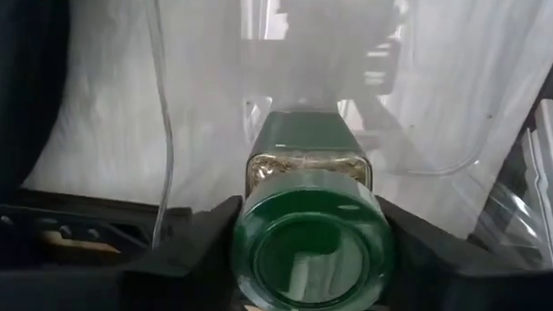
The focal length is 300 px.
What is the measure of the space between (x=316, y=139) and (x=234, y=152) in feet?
0.316

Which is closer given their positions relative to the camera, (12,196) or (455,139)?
(455,139)

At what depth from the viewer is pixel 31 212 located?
20.1cm

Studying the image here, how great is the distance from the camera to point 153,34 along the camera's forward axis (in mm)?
166

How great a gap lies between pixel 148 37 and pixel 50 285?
0.539 feet

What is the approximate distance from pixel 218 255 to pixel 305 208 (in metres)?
0.026

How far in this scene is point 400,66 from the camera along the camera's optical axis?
6.48 inches

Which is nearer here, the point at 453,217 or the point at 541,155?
the point at 541,155

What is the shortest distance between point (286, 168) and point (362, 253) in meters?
0.035

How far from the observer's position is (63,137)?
0.651ft

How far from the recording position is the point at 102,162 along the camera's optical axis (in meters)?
0.207

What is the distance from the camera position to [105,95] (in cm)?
18.4

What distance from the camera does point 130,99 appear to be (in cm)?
18.4

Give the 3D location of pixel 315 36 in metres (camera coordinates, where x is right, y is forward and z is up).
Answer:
(0.021, 0.161, 0.065)

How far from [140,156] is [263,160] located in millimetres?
137

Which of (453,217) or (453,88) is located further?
(453,217)

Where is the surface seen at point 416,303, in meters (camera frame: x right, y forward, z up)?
(0.035, 0.072, -0.037)

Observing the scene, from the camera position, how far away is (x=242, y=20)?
16.0 centimetres

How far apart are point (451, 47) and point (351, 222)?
0.448 feet

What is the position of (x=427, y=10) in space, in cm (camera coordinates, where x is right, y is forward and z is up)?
(7.8, 15.2, 7.5)

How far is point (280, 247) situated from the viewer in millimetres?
76

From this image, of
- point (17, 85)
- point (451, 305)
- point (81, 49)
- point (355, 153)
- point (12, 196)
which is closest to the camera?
point (451, 305)

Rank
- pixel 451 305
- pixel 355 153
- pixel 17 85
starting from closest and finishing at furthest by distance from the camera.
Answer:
pixel 451 305 → pixel 355 153 → pixel 17 85
